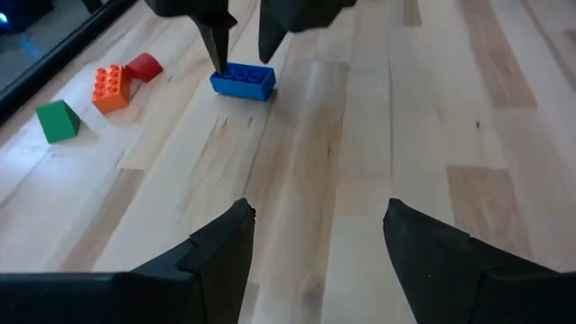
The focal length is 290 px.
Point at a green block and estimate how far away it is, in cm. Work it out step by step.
Location: (57, 119)
Edge pixels: (53, 102), (67, 139)
Apparent span = √((67 - 53)² + (139 - 102)²) = 40 px
True span ≈ 4.2 cm
Distance = focal length × true span / apparent span = 290 × 4.2 / 40 = 30.4 cm
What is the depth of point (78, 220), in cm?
24.8
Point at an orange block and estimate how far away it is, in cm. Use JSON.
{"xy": [111, 86], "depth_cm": 32.9}
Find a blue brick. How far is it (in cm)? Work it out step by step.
Location: (244, 82)
Edge pixels: (211, 75), (274, 85)
Apparent span = √((274 - 211)² + (85 - 75)²) = 64 px
True span ≈ 7.0 cm
Distance = focal length × true span / apparent span = 290 × 7.0 / 64 = 31.7 cm
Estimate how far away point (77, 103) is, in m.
0.357
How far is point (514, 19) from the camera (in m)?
0.362
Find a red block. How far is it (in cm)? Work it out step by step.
Location: (145, 65)
Edge pixels: (133, 75), (156, 59)
Apparent span = √((156 - 133)² + (75 - 59)²) = 28 px
True span ≈ 3.5 cm
Distance = focal length × true span / apparent span = 290 × 3.5 / 28 = 36.2 cm
